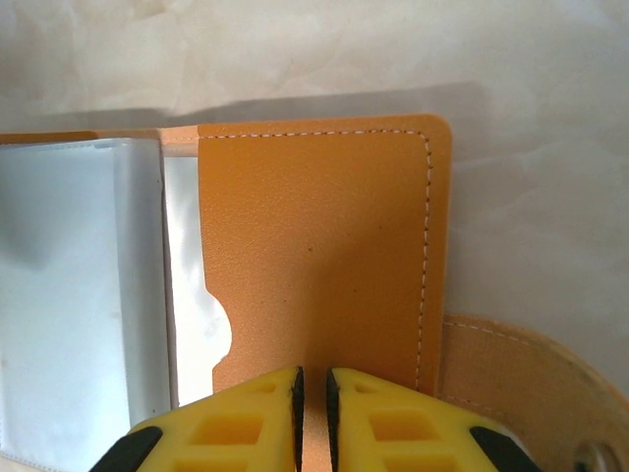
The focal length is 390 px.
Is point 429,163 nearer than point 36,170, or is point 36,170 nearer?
point 429,163

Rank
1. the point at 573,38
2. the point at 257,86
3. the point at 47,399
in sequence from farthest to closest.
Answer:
the point at 47,399 > the point at 257,86 > the point at 573,38

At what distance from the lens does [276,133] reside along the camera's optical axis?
86 millimetres

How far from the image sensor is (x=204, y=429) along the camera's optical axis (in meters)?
0.07

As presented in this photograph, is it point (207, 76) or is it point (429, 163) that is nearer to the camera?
point (429, 163)

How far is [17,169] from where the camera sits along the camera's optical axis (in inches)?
4.31

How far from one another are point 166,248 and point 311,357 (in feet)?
0.17

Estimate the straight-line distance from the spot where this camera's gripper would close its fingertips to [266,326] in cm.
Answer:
1.9

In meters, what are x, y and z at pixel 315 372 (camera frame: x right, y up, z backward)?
(0.000, -0.031, -0.091)

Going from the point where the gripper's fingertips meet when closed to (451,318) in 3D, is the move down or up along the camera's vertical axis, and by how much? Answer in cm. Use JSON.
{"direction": "up", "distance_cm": 1.9}

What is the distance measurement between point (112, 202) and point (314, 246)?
0.06 metres

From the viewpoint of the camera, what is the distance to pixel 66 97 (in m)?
0.12

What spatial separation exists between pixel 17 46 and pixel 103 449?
13.4 centimetres

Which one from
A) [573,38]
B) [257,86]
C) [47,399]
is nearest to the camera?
[573,38]

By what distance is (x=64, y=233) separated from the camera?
0.352 feet

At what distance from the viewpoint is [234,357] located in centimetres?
9.8

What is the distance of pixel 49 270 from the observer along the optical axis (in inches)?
4.32

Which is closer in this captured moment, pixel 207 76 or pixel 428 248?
pixel 428 248

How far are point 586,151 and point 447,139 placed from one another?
0.085 ft

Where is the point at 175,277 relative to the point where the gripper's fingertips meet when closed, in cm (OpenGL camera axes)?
(-4.0, 2.5, -1.7)

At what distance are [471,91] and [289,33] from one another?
0.147 feet

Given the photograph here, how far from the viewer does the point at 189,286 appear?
0.11 metres

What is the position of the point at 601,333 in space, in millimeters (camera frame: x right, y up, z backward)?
(56, -18, -75)

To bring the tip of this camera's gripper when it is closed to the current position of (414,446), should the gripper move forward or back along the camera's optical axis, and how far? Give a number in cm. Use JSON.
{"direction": "back", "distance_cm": 3.5}

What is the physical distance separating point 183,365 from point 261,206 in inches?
2.30

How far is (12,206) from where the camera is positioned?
0.11 metres

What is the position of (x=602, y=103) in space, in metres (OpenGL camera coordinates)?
(0.053, 0.025, -0.070)
